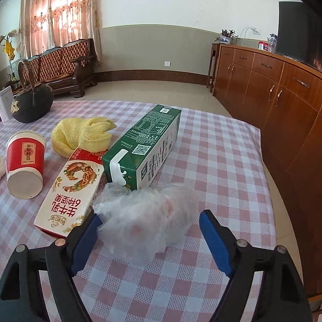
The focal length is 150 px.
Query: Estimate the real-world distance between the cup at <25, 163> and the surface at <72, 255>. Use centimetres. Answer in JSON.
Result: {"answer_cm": 14.7}
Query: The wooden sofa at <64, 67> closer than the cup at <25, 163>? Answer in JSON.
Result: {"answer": false}
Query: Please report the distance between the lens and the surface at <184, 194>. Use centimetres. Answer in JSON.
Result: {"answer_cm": 12.0}
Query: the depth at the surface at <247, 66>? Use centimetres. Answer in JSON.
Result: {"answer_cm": 100.2}
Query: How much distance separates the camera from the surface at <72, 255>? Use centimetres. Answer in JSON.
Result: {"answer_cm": 5.7}
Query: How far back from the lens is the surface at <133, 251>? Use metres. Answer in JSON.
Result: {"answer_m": 0.096}
